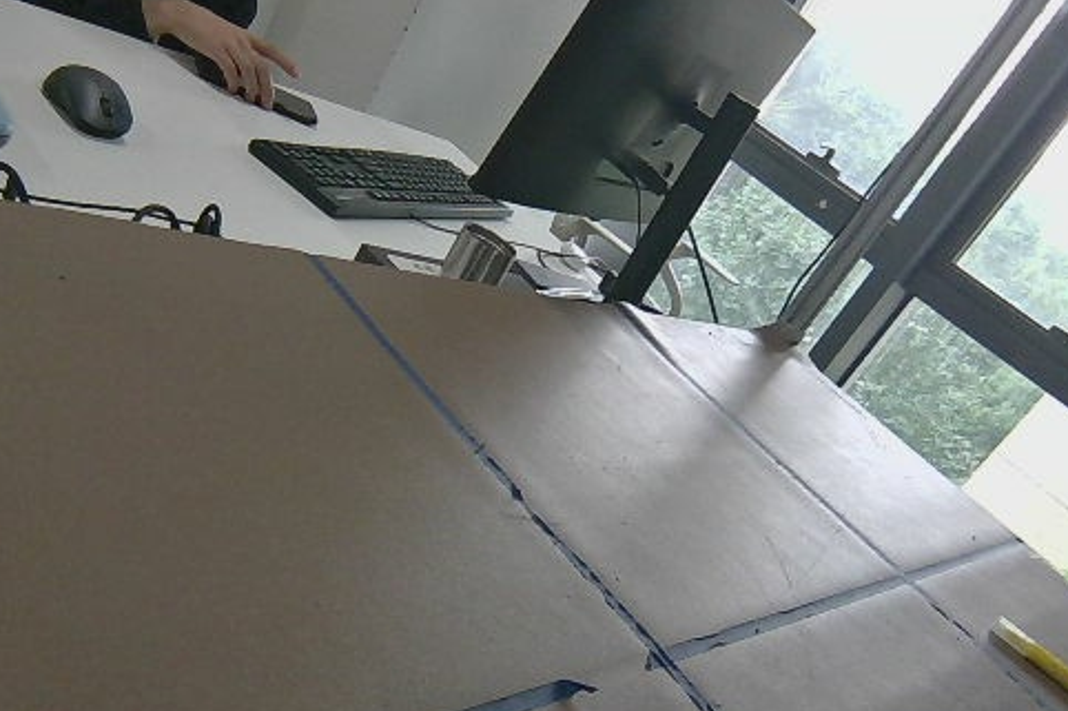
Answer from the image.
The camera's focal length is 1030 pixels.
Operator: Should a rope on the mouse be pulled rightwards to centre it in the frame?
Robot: Yes.
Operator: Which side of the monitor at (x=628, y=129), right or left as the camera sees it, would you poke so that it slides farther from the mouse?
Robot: Left.
